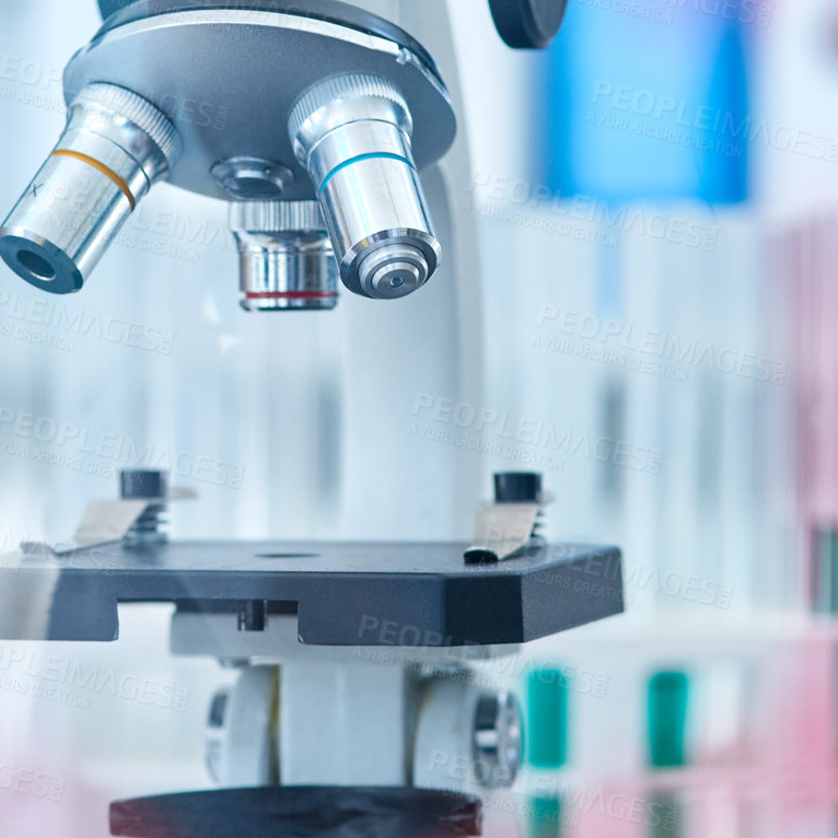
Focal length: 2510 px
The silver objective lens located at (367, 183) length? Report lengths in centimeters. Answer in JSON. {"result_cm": 2.8}
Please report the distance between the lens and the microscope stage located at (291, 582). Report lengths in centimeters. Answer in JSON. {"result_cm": 32.0}
